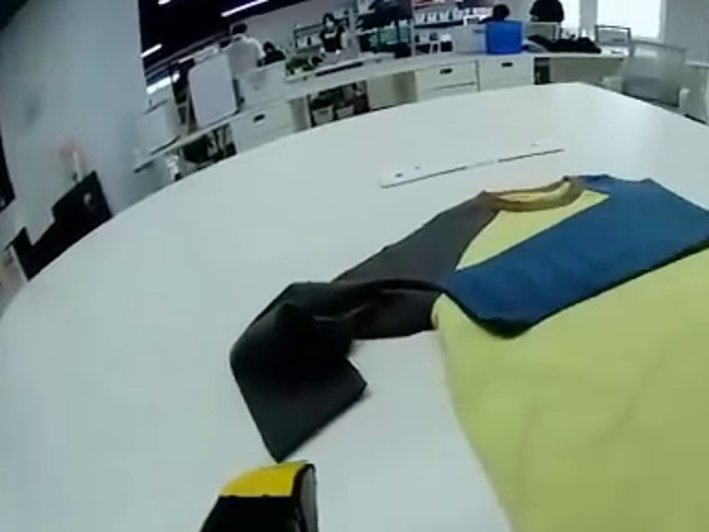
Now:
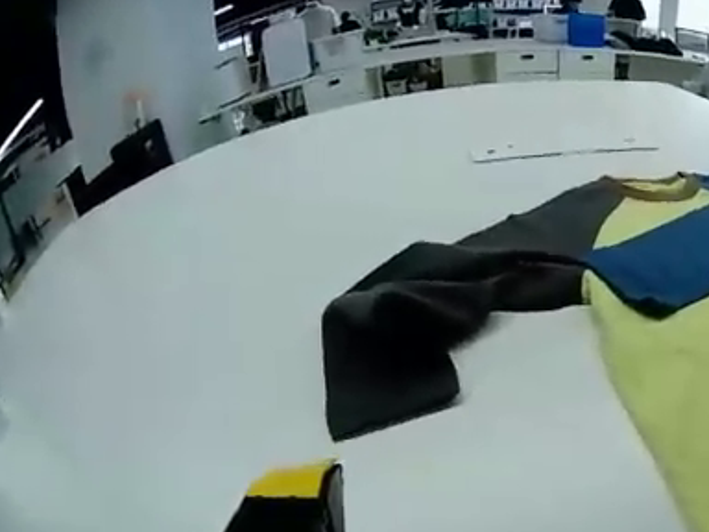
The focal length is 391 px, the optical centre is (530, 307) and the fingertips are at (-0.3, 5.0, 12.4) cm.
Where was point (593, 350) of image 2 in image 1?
[442, 375]
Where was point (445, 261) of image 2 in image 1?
[316, 298]
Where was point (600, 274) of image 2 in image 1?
[454, 297]
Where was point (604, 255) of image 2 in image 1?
[463, 276]
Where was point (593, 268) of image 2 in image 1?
[447, 292]
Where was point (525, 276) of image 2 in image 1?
[383, 305]
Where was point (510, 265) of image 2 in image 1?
[372, 295]
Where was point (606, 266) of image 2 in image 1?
[461, 288]
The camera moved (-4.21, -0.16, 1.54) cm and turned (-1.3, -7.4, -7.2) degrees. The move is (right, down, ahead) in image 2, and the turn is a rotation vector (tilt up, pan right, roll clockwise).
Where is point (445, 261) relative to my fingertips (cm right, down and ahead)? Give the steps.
In image 1: (316, 298)
Lens distortion: too large to triangulate
Depth by eye ≈ 29.9 cm
Right of the camera = (x - centre x) × depth / focal length = (445 - 530) × 29.9 / 391 = -6.5 cm
Down from the camera = (y - centre y) × depth / focal length = (261 - 307) × 29.9 / 391 = -3.5 cm
Offset = (right, down, depth) - fingertips = (-6.5, -3.5, 29.9) - (-0.3, 5.0, 12.4) = (-6.2, -8.5, 17.5) cm
Would the fingertips close on that exact spot? no
